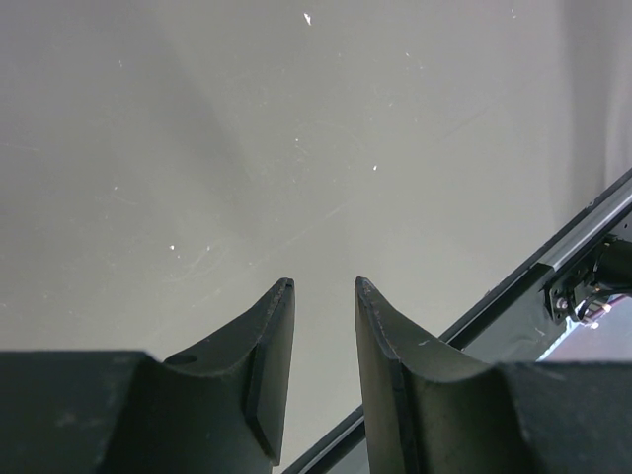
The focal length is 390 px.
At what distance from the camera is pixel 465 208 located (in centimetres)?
34.4

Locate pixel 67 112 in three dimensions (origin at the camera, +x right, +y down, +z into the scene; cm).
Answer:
(-12.1, -6.0, 18.2)

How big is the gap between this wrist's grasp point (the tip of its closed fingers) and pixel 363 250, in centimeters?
15.4

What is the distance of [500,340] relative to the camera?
43.1cm

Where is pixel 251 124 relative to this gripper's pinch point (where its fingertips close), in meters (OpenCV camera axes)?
(-0.042, -0.086, 0.078)

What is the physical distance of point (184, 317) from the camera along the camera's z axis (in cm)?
24.4

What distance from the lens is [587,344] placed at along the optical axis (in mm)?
553

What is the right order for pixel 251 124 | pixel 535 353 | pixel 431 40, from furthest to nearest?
pixel 535 353, pixel 431 40, pixel 251 124

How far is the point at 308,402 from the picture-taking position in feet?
1.055

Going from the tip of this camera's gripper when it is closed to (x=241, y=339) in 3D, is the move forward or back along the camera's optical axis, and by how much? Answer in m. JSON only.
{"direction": "back", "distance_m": 0.061}

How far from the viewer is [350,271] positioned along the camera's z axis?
0.981ft

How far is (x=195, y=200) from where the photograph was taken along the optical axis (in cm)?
22.5

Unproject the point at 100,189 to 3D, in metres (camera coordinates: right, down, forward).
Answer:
(-0.115, -0.025, 0.199)

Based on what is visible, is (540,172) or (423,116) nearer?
(423,116)

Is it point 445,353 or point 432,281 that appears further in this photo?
point 432,281

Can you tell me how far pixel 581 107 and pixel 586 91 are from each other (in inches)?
0.59

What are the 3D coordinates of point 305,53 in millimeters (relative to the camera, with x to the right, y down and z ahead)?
(-9, -110, 229)

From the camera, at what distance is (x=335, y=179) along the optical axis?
267mm

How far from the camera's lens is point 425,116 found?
28.9 cm

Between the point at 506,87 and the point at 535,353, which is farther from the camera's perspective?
the point at 535,353

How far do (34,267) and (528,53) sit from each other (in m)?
0.386

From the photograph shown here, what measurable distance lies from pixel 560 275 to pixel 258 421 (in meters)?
0.473

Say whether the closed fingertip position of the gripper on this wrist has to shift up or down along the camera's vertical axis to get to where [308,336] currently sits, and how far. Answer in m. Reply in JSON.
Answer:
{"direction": "down", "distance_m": 0.057}

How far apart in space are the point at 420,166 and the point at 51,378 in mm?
295

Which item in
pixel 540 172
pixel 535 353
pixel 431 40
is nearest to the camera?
pixel 431 40

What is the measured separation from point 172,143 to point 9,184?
0.252 ft

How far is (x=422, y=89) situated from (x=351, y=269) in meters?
0.143
